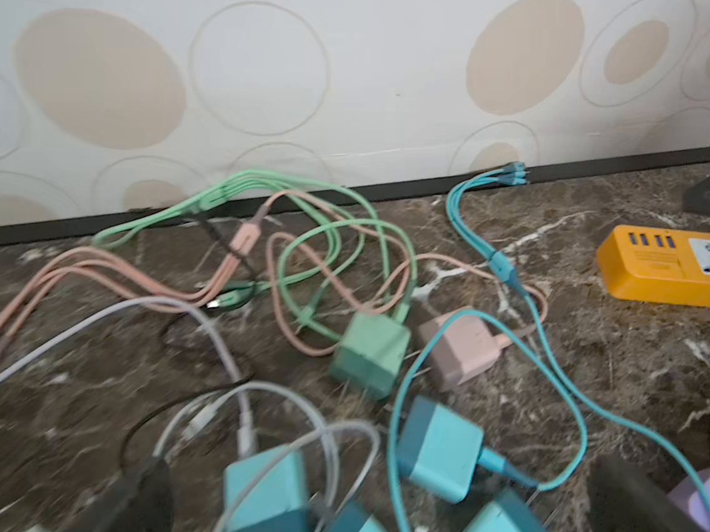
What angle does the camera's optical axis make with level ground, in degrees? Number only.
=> 56
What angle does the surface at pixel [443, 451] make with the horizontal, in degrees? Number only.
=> 4
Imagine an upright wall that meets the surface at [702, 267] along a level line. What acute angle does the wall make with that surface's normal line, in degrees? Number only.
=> 2
